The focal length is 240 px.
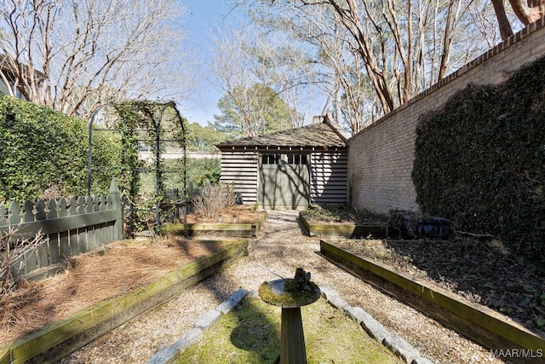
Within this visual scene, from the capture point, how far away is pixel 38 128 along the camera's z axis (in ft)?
17.2

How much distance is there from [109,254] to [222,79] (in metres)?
18.9

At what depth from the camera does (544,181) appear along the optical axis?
2.78 metres

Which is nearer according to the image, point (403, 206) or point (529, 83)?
point (529, 83)

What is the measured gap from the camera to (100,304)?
213cm

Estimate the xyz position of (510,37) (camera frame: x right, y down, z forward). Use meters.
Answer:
(3.22, -1.95, 3.23)

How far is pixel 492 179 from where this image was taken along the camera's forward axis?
3459mm

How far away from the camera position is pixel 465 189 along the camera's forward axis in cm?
397

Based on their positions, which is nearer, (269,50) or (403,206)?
(403,206)

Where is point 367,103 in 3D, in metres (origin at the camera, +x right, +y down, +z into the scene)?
(9.20, -7.59, 23.12)

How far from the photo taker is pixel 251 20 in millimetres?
12898

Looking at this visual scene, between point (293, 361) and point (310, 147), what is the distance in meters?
9.43

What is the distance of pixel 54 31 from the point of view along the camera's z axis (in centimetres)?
846

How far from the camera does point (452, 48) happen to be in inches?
527

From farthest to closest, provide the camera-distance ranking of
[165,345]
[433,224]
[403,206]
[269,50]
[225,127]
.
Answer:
1. [225,127]
2. [269,50]
3. [403,206]
4. [433,224]
5. [165,345]

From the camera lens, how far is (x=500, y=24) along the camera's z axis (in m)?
5.18

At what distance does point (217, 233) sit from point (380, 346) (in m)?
4.18

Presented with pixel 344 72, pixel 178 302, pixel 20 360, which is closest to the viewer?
pixel 20 360

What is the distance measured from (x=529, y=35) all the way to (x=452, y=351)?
382 centimetres

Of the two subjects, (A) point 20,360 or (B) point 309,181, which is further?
(B) point 309,181

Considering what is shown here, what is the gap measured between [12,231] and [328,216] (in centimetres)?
652

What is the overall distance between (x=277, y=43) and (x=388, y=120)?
45.0 feet

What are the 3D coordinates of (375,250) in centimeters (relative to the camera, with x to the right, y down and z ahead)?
(173, 114, 400)
